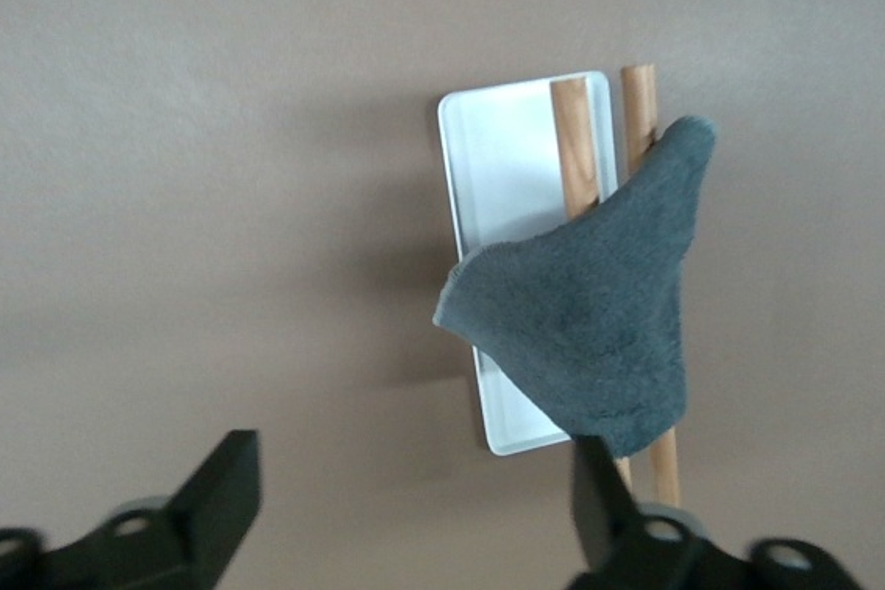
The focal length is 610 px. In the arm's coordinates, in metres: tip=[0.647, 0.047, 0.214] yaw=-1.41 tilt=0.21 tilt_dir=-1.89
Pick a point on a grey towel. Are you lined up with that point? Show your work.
Grey towel: pixel (570, 306)
Where the gripper would land: (372, 283)
Offset right in the image: about 0.078 m
Offset up in the image: about 0.017 m, ignoring height (the point only appears below the landing spot because of the viewpoint)
Image right, in the arm's axes = (cos(yaw), sin(yaw)) = (cos(-1.41), sin(-1.41)) = (0.160, -0.987)
Image up, in the arm's axes = (-sin(yaw), cos(yaw)) = (0.987, 0.160)
Move = offset right * image right + offset up * image up = 0.078 * (0.160, -0.987) + 0.017 * (0.987, 0.160) = (0.029, -0.074) m
Goal = tip + move = (0.647, 0.047) + (0.029, -0.074) = (0.676, -0.027) m
Length of the move = sqrt(0.029^2 + (-0.074)^2) = 0.079 m
Lined up (within 0.02 m)? 0.079 >= 0.02, so no
